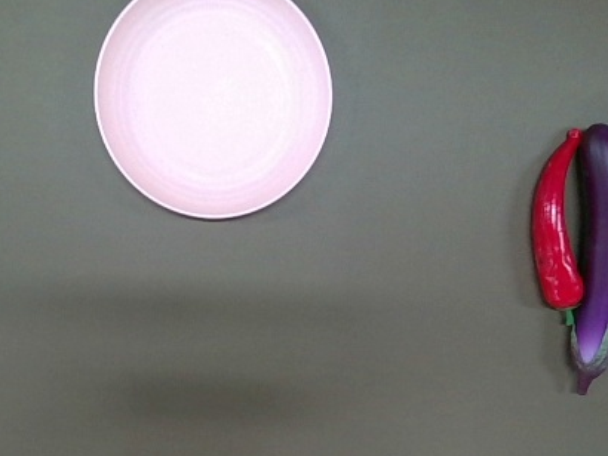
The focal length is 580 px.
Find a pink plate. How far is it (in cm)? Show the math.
Pixel: (214, 79)
Opposite edges: (95, 94), (331, 94)
Span in pixels = 331 - 95 = 236 px
True span ≈ 19.5 cm
Depth = focal length * true span / span in pixels = 580 * 19.5 / 236 = 47.9 cm
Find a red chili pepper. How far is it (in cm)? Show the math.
Pixel: (561, 282)
Opposite edges: (557, 148), (558, 308)
Span in pixels = sqrt((558 - 557)^2 + (308 - 148)^2) = 160 px
True span ≈ 14.4 cm
Depth = focal length * true span / span in pixels = 580 * 14.4 / 160 = 52.2 cm
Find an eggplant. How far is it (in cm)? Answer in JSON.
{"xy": [607, 168], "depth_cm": 49.1}
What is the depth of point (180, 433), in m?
0.555
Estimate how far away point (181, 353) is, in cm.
54.0
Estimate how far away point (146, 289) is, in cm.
52.7
